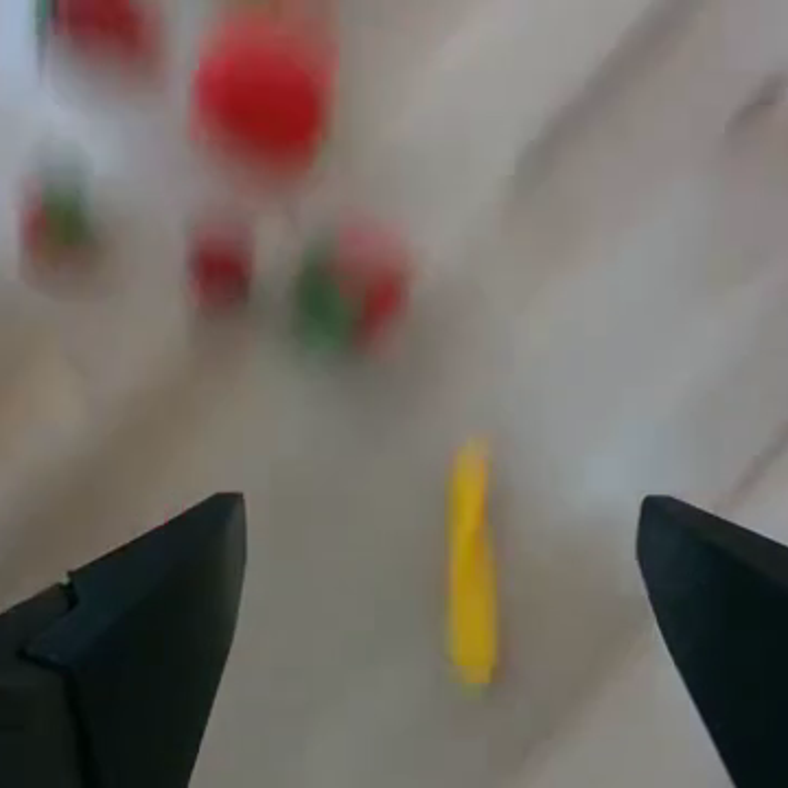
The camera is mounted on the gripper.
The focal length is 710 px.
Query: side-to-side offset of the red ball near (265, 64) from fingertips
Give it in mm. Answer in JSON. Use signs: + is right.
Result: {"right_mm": -43}
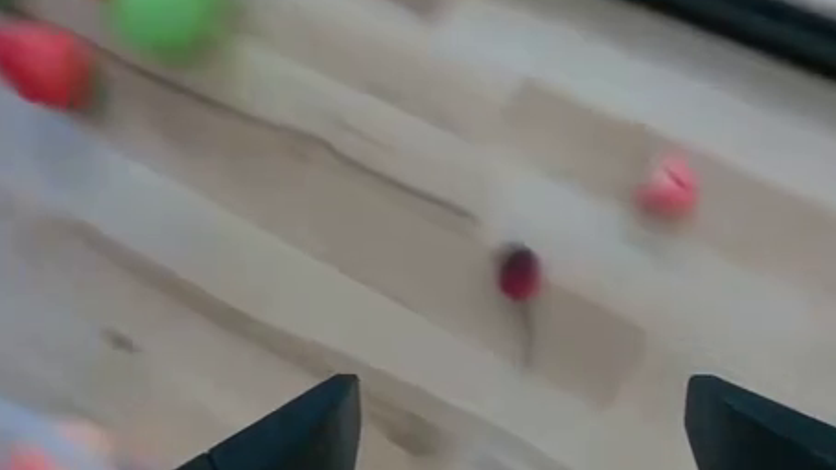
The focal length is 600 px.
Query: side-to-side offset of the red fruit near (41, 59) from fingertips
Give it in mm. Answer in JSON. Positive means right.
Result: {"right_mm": -245}
